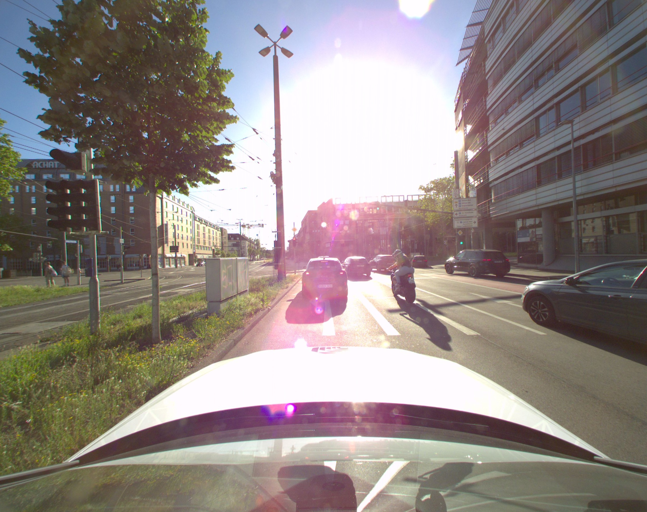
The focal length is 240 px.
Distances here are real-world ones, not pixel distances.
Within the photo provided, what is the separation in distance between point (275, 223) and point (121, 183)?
31.7 feet

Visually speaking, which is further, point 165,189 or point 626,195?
point 626,195

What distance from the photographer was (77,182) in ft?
17.0

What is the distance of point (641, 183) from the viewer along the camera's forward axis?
36.6 ft

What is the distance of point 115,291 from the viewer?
1440 cm

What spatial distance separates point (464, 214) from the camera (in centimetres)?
2353

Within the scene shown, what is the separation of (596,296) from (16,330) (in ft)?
42.2

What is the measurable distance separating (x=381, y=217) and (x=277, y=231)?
6773cm

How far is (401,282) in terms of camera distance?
7781mm

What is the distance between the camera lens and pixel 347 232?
7789 cm

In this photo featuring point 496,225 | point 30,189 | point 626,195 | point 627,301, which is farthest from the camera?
point 30,189

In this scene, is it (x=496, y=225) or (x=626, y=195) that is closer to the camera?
(x=626, y=195)

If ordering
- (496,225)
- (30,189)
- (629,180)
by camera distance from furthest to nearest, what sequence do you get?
(30,189), (496,225), (629,180)

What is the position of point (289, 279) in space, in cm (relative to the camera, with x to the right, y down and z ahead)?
(-232, 151, 1470)

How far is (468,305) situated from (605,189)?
1268 cm

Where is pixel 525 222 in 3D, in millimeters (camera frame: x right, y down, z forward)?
(17163, -2788, 21093)

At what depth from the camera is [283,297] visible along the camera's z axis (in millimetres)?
8882

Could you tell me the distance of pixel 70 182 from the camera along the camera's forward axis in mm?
5386

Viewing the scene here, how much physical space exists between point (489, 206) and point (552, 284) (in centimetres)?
2127

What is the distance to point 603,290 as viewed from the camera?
399cm

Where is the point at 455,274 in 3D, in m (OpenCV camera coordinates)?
(9.20, 1.42, 17.49)

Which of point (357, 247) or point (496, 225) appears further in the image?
point (357, 247)

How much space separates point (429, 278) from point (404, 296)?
324 inches
